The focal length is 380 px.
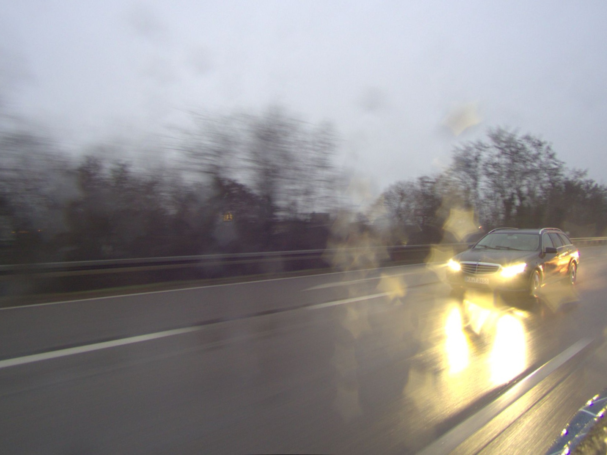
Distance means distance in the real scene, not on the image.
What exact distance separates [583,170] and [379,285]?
35.6 metres

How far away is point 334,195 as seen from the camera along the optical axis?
1917 centimetres

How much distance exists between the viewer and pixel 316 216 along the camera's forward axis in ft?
61.9

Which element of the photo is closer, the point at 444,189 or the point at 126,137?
the point at 126,137

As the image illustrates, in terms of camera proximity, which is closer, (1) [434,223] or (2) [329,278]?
(2) [329,278]

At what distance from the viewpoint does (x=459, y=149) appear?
108 feet

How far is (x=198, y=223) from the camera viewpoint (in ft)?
43.2

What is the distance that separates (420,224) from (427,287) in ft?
57.8

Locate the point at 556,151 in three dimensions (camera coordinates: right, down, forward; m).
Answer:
(21.33, -6.18, 32.61)

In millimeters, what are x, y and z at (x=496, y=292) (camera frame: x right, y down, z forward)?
(4244, 1373, 8483)

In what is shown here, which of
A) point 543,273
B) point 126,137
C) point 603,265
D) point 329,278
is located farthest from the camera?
point 603,265

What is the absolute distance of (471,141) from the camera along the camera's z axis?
32.9m

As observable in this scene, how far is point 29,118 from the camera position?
1031cm

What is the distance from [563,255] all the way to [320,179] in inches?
420

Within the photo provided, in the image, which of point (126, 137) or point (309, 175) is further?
point (309, 175)

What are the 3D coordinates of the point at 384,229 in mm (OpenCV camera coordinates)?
(5201, 121, 24382)

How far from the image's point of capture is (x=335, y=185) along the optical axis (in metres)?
19.6

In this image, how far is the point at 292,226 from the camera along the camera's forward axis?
731 inches

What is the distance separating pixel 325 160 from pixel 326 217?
2.47 m

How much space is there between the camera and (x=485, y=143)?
31049 mm

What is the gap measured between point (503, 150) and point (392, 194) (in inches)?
1255

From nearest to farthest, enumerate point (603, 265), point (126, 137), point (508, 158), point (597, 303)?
point (597, 303) < point (126, 137) < point (603, 265) < point (508, 158)

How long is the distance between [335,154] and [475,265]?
1052 centimetres
